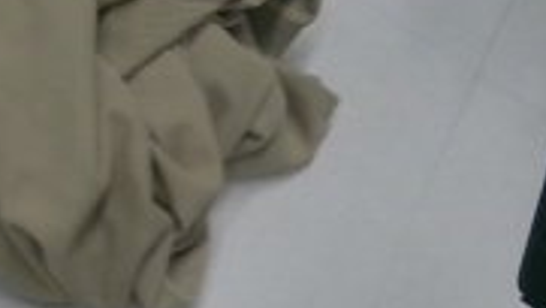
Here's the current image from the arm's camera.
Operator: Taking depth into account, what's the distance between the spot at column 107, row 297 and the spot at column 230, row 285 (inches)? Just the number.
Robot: 2.2
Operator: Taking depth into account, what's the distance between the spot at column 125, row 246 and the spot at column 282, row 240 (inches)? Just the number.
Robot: 3.1
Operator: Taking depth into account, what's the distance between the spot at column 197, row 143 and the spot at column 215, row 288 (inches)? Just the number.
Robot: 2.1
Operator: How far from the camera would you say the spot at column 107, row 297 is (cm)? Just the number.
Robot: 17.4
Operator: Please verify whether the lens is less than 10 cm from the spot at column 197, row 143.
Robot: No
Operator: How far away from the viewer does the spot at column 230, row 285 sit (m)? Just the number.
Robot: 0.220
